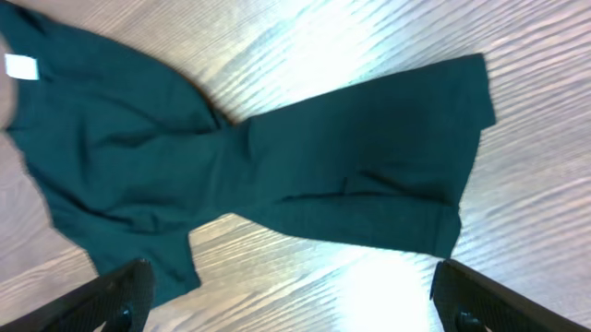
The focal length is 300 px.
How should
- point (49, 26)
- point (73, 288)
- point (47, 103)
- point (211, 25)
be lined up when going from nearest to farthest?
point (211, 25), point (49, 26), point (47, 103), point (73, 288)

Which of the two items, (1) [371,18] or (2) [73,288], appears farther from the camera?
(2) [73,288]

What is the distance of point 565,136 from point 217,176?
1.217 ft

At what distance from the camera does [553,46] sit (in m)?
0.279

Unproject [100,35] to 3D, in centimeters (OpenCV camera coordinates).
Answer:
(-23.4, -15.7, 36.0)

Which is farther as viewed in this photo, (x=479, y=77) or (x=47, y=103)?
(x=47, y=103)

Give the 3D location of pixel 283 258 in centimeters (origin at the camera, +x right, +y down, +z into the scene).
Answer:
(-1.2, 12.2, 38.7)

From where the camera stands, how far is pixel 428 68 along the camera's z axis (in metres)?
0.301

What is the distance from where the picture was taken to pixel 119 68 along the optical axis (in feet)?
1.180

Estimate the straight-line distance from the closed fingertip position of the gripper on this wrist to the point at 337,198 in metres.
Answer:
0.263

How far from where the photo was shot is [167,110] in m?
0.363

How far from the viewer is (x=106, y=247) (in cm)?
43.6

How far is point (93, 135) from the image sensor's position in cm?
38.4

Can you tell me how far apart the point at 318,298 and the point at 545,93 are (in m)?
0.340

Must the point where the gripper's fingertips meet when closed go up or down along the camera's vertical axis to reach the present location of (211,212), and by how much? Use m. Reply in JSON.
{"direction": "down", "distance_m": 0.026}

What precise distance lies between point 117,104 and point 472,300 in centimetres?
40.8

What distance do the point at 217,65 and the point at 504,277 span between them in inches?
16.08

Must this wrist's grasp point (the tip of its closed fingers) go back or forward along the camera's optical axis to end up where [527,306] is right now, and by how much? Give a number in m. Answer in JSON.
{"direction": "back", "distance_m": 0.033}

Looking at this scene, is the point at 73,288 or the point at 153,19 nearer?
the point at 153,19

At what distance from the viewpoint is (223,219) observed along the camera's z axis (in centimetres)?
39.2

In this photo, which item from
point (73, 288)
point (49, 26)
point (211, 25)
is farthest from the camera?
point (73, 288)

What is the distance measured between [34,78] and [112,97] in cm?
11.4

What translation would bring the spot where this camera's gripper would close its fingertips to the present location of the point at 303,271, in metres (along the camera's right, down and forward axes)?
(0.014, 0.104, 0.292)

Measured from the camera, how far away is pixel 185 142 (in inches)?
14.27

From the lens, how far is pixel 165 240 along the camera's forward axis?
1.355ft

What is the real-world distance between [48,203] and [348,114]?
441 millimetres

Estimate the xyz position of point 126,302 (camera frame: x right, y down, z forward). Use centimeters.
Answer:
(-4.5, 3.7, 8.0)
